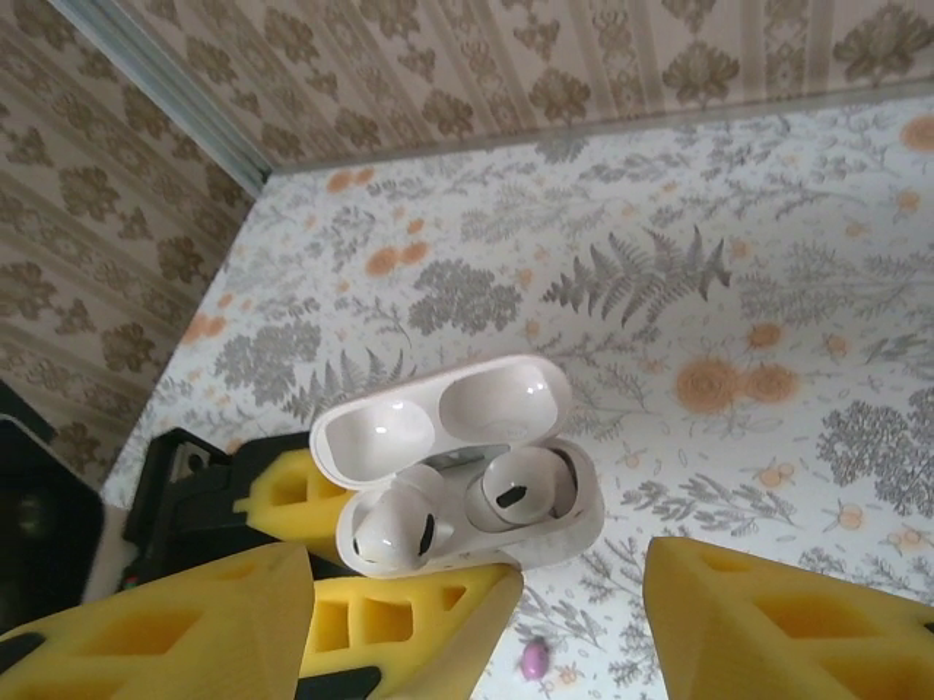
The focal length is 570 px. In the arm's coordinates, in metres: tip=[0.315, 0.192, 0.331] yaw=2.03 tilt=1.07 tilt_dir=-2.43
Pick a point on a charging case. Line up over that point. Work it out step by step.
Charging case: pixel (467, 498)
Going straight down, the gripper lands at: (699, 673)
Offset right in the picture ≈ -0.011 m
Offset up in the picture ≈ 0.019 m
Picture right, in the arm's axes = (cos(yaw), sin(yaw)) = (cos(2.03), sin(2.03)) = (-0.443, 0.896)
Picture up, in the arm's axes = (-sin(yaw), cos(yaw)) = (-0.896, -0.443)
Move = offset right × picture right + offset up × picture up = -0.011 × (-0.443, 0.896) + 0.019 × (-0.896, -0.443) = (-0.012, -0.018) m
Target = tip + move = (0.315, 0.192) + (-0.012, -0.018) = (0.303, 0.174) m
Length of the move = √((-0.012)² + (-0.018)²) = 0.022 m
Already lined up (within 0.02 m)? 0.022 ≥ 0.02, so no
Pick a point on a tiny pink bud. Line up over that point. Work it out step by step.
Tiny pink bud: pixel (536, 661)
Going straight down, the gripper lands at: (699, 673)
Offset right in the picture ≈ -0.098 m
Offset up in the picture ≈ 0.011 m
Picture right, in the arm's axes = (cos(yaw), sin(yaw)) = (cos(2.03), sin(2.03)) = (-0.443, 0.896)
Picture up, in the arm's axes = (-sin(yaw), cos(yaw)) = (-0.896, -0.443)
Move = offset right × picture right + offset up × picture up = -0.098 × (-0.443, 0.896) + 0.011 × (-0.896, -0.443) = (0.034, -0.093) m
Target = tip + move = (0.315, 0.192) + (0.034, -0.093) = (0.349, 0.099) m
Length of the move = √(0.034² + (-0.093)²) = 0.099 m
Already lined up (within 0.02 m)? 0.099 ≥ 0.02, so no
